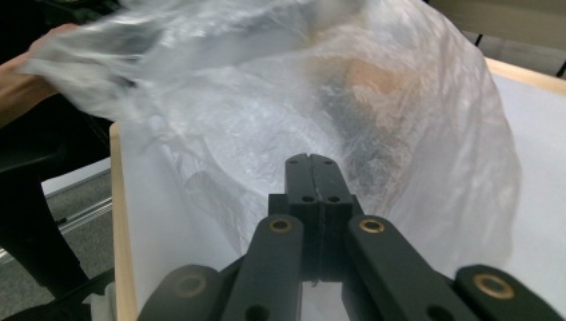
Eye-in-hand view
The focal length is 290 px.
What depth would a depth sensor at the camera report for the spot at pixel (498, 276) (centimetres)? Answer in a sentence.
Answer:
The distance between the lens and the spot at pixel (498, 276) is 5.3 cm.
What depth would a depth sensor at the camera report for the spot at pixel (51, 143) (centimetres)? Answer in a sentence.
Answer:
The distance between the lens and the spot at pixel (51, 143) is 39.6 cm.
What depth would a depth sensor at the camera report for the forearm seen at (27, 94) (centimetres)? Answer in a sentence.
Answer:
The distance between the lens and the forearm seen at (27, 94) is 35.6 cm.
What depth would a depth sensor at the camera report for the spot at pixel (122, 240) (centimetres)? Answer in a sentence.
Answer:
The distance between the lens and the spot at pixel (122, 240) is 31.2 cm.
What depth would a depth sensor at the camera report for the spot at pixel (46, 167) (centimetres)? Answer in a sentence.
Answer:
The distance between the lens and the spot at pixel (46, 167) is 38.0 cm.
